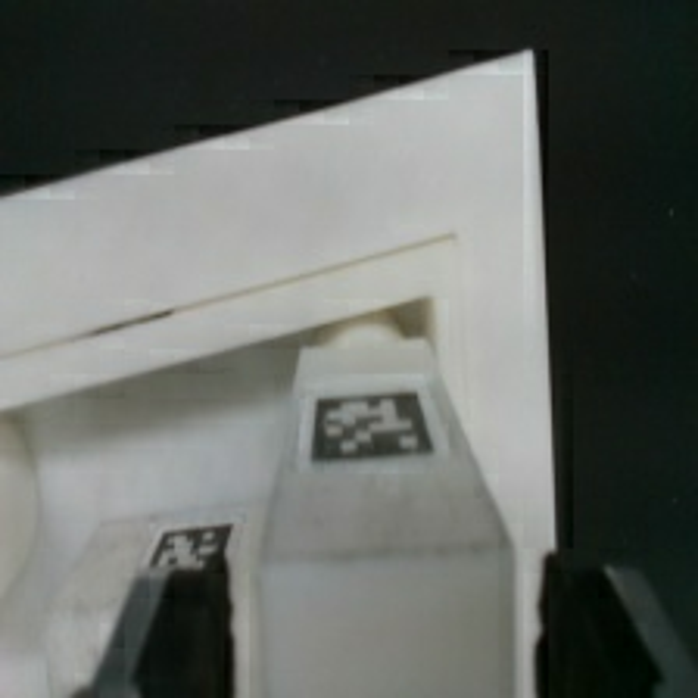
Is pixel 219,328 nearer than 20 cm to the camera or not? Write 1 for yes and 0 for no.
1
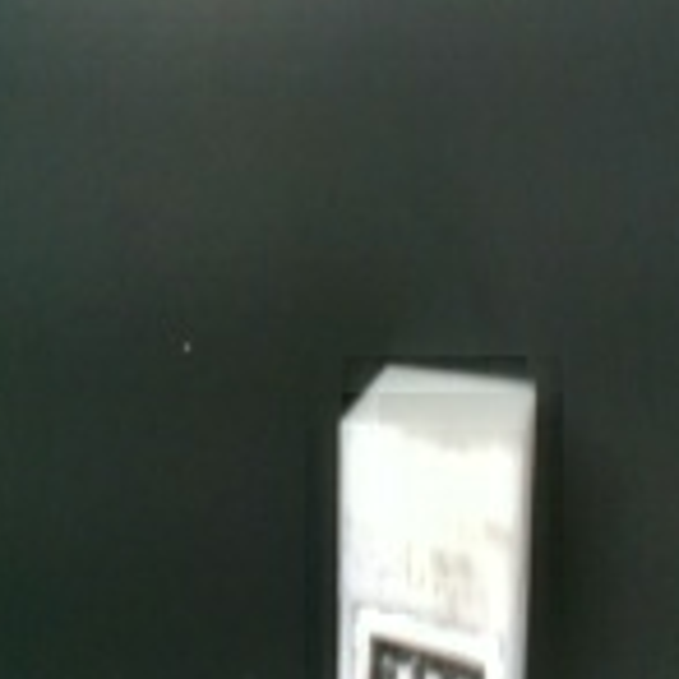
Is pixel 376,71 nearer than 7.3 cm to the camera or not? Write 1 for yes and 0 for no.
0
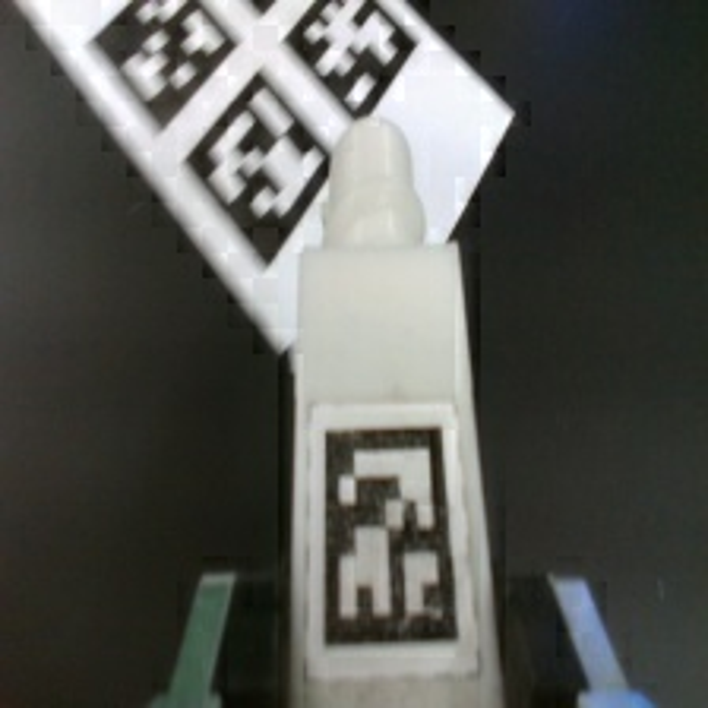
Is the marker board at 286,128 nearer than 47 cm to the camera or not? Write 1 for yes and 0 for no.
1
